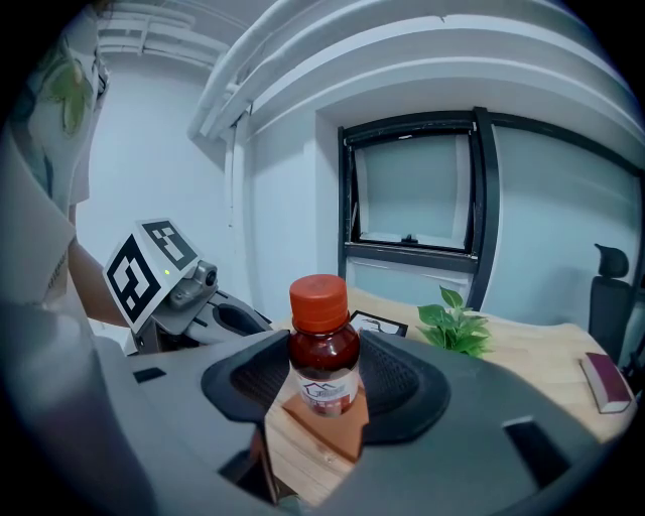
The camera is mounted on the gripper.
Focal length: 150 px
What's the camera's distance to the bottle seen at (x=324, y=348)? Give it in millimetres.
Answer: 77 mm
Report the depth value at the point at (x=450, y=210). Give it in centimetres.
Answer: 80.5 cm
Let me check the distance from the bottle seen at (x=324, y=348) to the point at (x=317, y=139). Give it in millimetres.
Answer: 1061 mm
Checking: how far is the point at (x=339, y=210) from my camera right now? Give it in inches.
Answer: 41.6 in
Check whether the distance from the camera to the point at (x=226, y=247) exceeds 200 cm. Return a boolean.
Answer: False
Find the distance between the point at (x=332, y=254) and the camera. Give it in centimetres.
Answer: 106.1 cm
